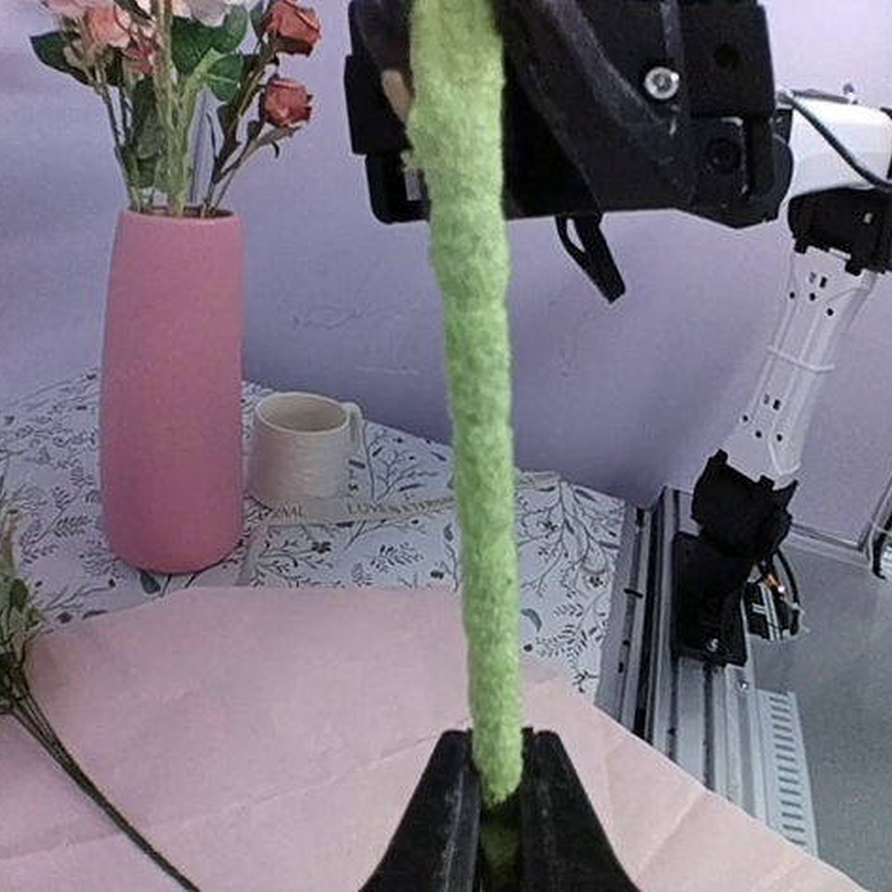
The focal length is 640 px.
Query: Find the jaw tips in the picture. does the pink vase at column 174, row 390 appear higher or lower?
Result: higher
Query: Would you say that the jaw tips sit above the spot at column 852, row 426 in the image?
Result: no
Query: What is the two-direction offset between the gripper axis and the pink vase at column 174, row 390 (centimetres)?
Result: left by 21.9 and down by 5.9
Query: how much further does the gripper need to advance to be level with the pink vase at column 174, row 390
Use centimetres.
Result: 30.5
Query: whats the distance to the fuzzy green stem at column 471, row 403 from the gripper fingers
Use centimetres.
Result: 6.0
